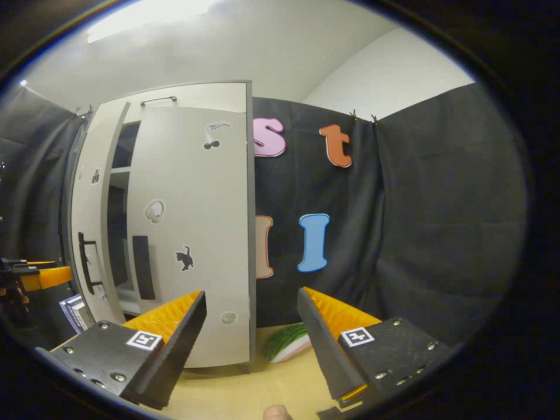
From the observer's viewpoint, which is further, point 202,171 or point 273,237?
point 273,237

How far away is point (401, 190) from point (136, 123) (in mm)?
1115

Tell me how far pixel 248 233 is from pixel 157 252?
201 millimetres

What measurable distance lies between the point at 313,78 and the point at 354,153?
1.38 meters

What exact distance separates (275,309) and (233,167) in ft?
2.42

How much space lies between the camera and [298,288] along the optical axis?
0.79 metres

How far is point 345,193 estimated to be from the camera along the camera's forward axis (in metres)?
0.85

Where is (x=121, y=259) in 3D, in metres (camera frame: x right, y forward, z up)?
(-0.573, 0.480, -0.209)

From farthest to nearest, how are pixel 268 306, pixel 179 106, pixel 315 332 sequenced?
pixel 268 306 → pixel 179 106 → pixel 315 332

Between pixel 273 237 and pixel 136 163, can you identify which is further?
pixel 273 237

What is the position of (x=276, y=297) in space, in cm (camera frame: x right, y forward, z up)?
(-0.3, 75.8, -44.4)

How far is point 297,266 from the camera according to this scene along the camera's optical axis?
0.79 meters

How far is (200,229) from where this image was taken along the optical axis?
1.153 feet

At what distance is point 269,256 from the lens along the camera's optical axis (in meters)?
0.75

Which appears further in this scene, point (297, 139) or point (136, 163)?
point (297, 139)

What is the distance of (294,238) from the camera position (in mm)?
782

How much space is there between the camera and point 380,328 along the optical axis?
0.231 feet

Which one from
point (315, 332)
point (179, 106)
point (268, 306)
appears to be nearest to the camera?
point (315, 332)

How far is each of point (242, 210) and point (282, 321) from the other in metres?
0.73

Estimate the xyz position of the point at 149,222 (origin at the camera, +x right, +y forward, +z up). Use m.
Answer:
(-0.263, 0.312, -0.028)

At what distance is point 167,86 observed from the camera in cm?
36.8

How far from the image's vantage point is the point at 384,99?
89.7 cm

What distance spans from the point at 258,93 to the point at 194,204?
201.1 cm
